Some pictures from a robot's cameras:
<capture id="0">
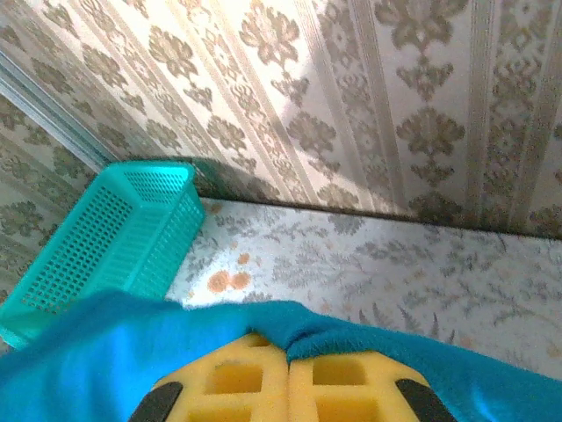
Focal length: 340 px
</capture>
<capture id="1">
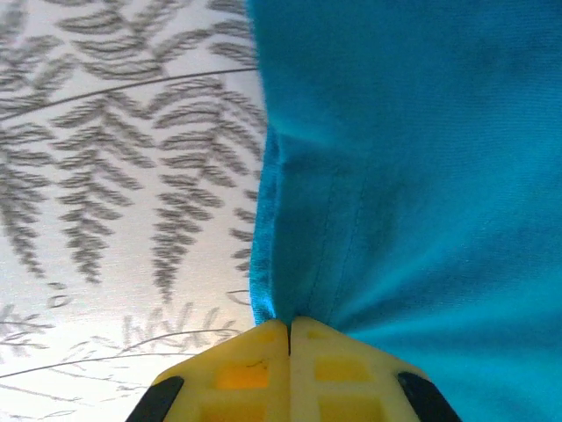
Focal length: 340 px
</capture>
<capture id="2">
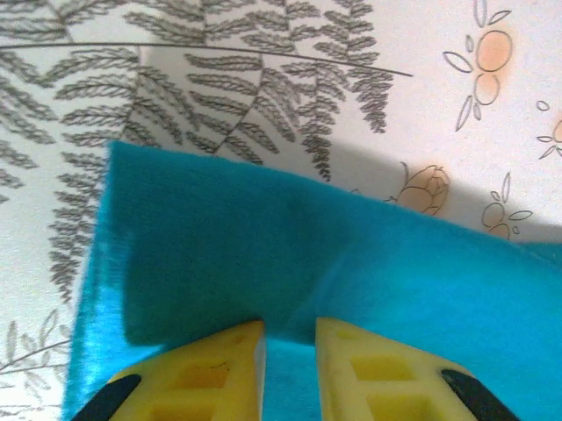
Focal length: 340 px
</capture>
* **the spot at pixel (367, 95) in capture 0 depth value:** 35.4 centimeters
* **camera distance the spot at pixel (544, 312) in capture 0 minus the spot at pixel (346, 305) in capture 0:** -9.0 centimeters
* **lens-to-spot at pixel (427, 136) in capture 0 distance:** 36.9 centimeters
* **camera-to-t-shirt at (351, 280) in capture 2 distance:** 9.2 centimeters
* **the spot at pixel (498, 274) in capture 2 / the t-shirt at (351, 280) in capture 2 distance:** 5.2 centimeters
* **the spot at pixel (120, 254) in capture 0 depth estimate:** 68.6 centimeters
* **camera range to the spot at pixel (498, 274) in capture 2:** 10.7 centimeters
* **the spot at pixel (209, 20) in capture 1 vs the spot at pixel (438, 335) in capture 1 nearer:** the spot at pixel (209, 20) in capture 1
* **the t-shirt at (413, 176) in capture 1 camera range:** 8.4 centimeters
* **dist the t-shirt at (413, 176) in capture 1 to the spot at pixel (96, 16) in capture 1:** 7.7 centimeters
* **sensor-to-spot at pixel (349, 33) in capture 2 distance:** 8.0 centimeters
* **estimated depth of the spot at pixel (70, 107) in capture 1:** 7.1 centimeters
